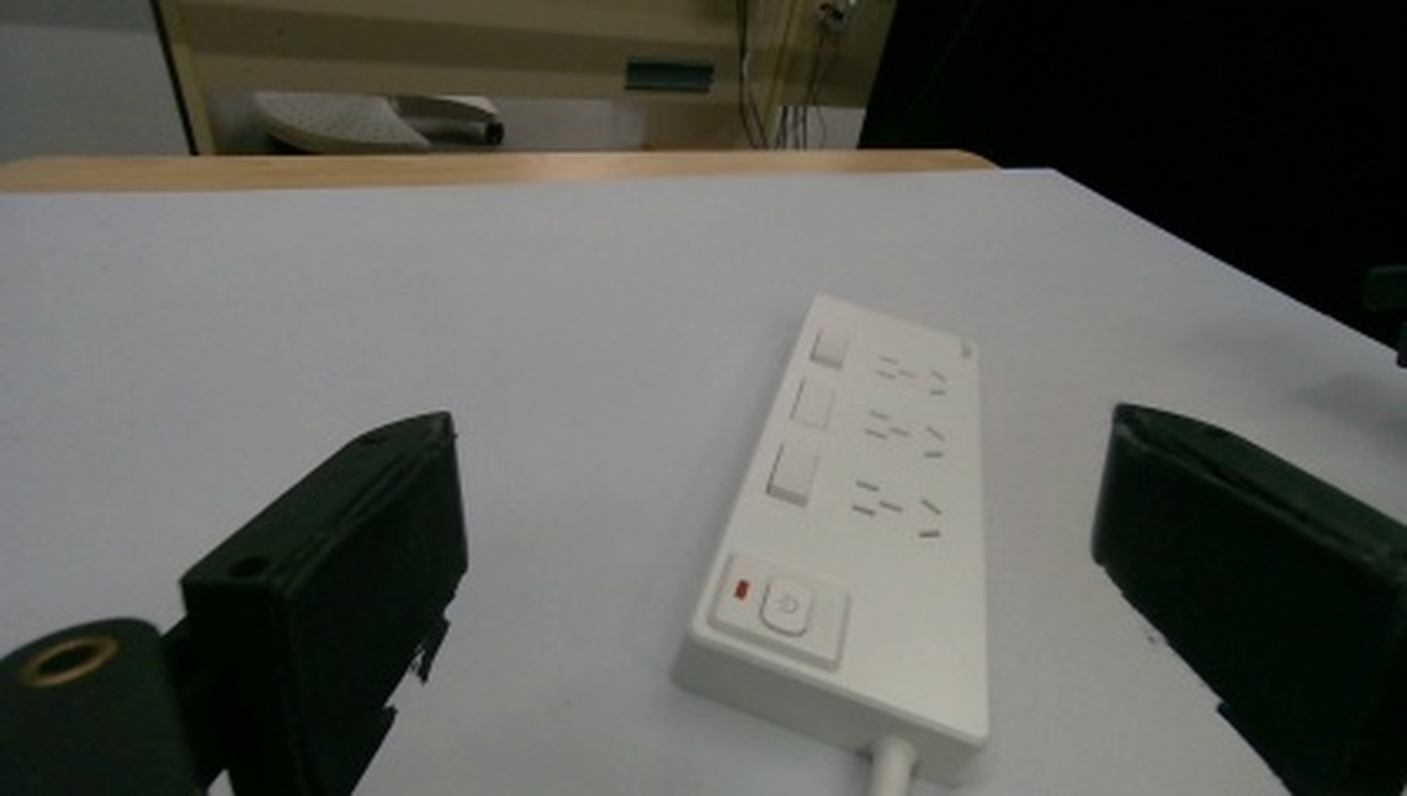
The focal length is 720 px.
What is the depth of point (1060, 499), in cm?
31.2
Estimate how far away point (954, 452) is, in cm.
28.3
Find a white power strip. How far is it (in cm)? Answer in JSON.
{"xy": [837, 625], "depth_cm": 20.6}
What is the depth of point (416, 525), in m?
0.079
